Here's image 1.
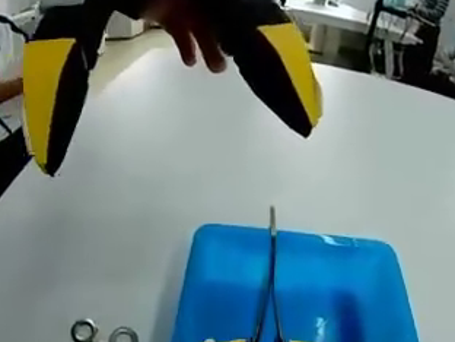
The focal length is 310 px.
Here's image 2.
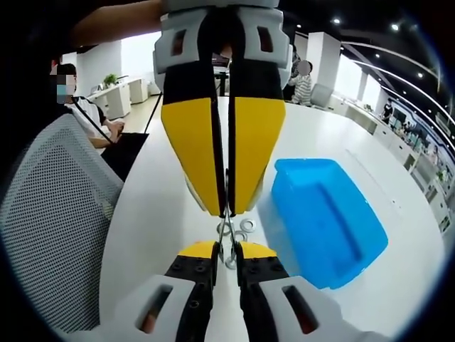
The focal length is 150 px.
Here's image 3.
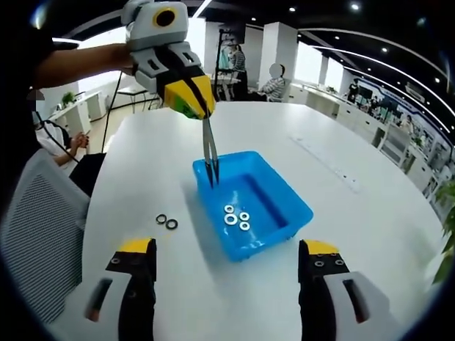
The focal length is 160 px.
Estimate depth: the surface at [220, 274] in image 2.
5.0 inches.

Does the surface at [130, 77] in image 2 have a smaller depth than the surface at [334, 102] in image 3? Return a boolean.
False

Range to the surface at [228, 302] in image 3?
5.1 inches.

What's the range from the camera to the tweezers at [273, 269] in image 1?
7.2 inches.

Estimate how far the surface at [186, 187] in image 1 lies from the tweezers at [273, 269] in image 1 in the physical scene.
5.1 inches.

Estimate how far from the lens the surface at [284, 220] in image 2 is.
6.9 inches.

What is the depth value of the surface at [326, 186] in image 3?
11.9 inches.

